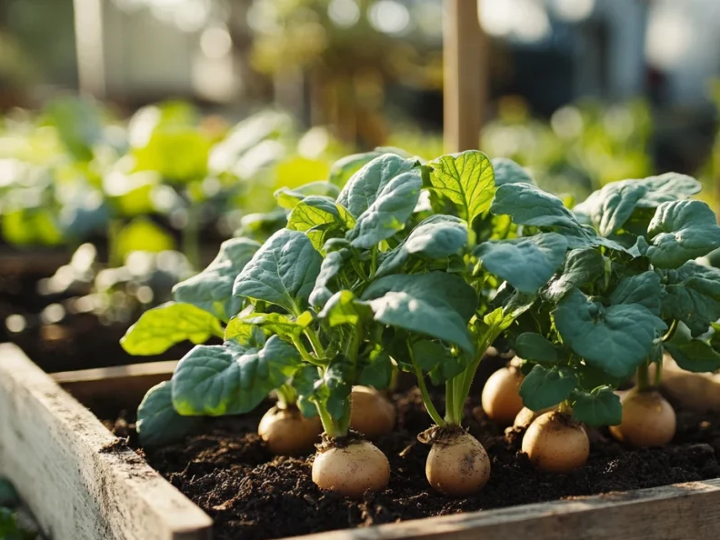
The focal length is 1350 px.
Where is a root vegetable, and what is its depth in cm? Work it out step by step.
Position in the image: (351, 468)
Edge pixels: (313, 468), (389, 469)
Size in the image = sqrt((389 - 313)^2 + (469 - 468)^2) = 76 px
True size: about 6.2 cm
Depth = focal length * true size / size in the image = 1350 * 6.2 / 76 = 110.1 cm
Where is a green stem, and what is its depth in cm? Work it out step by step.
Position in the image: (425, 391)
Edge pixels: (406, 344), (440, 426)
Size in the image = sqrt((440 - 406)^2 + (426 - 344)^2) = 89 px
True size: about 7.5 cm
Depth = focal length * true size / size in the image = 1350 * 7.5 / 89 = 113.8 cm
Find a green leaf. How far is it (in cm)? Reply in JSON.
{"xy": [719, 292], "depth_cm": 117.2}
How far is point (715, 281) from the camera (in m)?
1.18
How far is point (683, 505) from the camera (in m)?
1.07
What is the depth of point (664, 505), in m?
1.06
